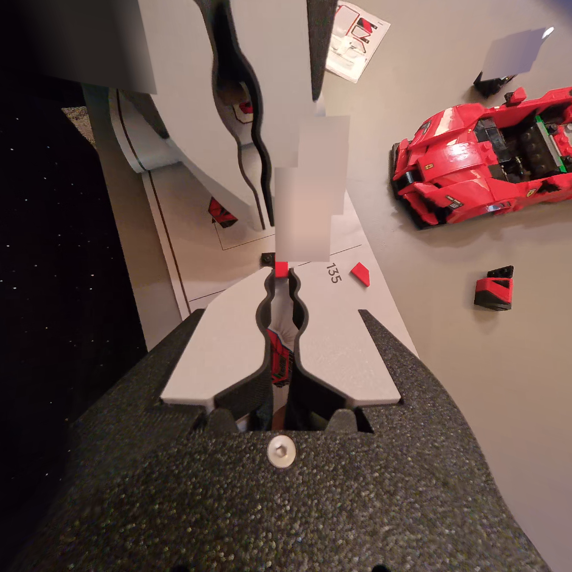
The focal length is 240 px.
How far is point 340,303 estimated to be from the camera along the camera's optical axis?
99 millimetres

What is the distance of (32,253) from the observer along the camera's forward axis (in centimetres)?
14.0

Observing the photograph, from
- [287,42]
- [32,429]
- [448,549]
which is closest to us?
[448,549]

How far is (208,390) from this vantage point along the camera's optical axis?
6.6 cm

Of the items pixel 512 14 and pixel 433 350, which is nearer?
pixel 433 350

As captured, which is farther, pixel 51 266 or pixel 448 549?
pixel 51 266

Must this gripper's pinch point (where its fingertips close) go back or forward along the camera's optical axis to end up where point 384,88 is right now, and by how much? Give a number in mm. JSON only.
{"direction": "forward", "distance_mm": 36}

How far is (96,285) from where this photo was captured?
14.6 cm

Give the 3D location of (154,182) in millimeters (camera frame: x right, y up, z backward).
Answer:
(-87, 68, -158)

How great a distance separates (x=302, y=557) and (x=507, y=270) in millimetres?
173

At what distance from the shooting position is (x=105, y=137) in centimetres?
16.4

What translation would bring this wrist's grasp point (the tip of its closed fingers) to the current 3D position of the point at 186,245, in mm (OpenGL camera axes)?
(-61, 17, -8)

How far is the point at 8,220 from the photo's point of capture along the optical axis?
13.9 cm

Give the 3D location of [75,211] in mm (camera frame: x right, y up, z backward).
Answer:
(-135, 48, -154)

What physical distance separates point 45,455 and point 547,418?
0.279m

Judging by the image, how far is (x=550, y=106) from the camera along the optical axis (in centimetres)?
15.3

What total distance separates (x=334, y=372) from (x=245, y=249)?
0.103m

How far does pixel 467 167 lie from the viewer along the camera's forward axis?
0.140m

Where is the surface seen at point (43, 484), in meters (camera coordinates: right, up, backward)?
(-0.126, -0.103, -0.124)

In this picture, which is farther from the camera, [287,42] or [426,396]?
[287,42]

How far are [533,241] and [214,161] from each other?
0.206 metres

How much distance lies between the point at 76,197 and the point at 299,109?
0.154 meters

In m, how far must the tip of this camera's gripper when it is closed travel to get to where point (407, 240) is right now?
0.086

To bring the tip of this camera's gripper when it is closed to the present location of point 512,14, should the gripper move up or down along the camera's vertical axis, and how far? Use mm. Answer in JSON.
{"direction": "up", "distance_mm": 214}

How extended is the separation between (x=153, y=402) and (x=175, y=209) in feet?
0.422

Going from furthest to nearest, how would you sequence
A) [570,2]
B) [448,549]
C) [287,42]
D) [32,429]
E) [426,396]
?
[570,2] → [32,429] → [287,42] → [426,396] → [448,549]

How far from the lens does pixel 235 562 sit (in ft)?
0.122
